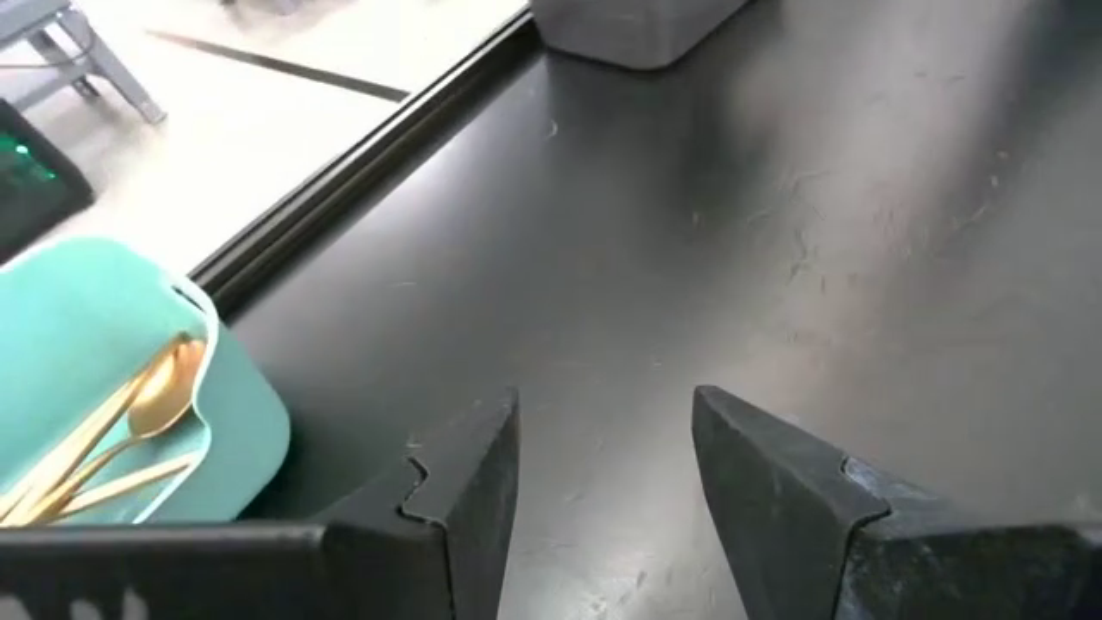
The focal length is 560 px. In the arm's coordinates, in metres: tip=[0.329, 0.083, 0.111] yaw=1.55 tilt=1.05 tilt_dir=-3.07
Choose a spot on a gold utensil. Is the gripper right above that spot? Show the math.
Gold utensil: pixel (159, 412)
Where the gripper would land: (639, 576)
Offset right in the image ≈ -0.225 m
Offset up in the image ≈ 0.080 m
Image right, in the arm's axes = (cos(yaw), sin(yaw)) = (cos(1.55), sin(1.55)) = (0.021, 1.000)
Image up, in the arm's axes = (-sin(yaw), cos(yaw)) = (-1.000, 0.021)
Move = offset right * image right + offset up * image up = -0.225 * (0.021, 1.000) + 0.080 * (-1.000, 0.021) = (-0.085, -0.223) m
New position = tip + move = (0.329, 0.083) + (-0.085, -0.223) = (0.244, -0.140) m
Length of the move = sqrt((-0.085)^2 + (-0.223)^2) = 0.239 m
Lined up (within 0.02 m)? 0.239 >= 0.02, so no
